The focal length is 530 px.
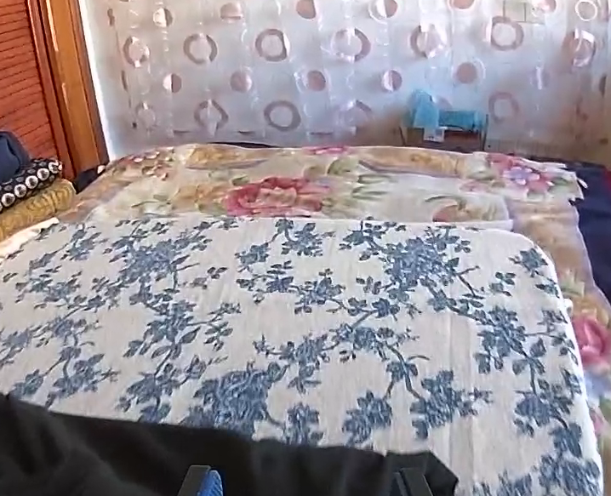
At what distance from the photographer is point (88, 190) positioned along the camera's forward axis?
1416 millimetres

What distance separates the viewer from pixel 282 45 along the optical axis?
83.86 inches

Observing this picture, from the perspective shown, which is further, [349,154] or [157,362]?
[349,154]

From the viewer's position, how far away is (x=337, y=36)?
6.797 feet

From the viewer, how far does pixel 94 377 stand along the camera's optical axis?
0.316 meters

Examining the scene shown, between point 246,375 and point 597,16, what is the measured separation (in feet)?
6.967

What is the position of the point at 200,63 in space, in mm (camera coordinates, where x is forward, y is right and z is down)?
(2233, -450, -828)

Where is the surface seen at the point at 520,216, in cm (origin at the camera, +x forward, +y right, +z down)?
(111.4, 46.9, -8.3)

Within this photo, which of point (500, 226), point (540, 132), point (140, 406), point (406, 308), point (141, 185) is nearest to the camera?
point (140, 406)

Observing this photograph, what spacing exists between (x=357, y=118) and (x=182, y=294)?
1.926 metres

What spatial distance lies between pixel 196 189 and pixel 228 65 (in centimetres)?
105.6

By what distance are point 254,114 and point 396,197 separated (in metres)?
1.242

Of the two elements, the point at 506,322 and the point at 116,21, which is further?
the point at 116,21

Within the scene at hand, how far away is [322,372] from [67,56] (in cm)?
235.6

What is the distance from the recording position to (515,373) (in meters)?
0.290

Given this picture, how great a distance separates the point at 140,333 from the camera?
14.05 inches

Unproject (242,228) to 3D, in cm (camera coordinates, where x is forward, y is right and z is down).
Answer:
(49.1, -5.7, -1.9)

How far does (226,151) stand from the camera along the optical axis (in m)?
1.604

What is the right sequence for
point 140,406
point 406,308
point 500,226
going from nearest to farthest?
point 140,406 < point 406,308 < point 500,226

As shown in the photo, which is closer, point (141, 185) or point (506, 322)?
point (506, 322)

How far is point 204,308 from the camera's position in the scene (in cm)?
37.8

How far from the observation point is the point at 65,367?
1.079 ft

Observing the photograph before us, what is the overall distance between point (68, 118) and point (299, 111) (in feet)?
3.403
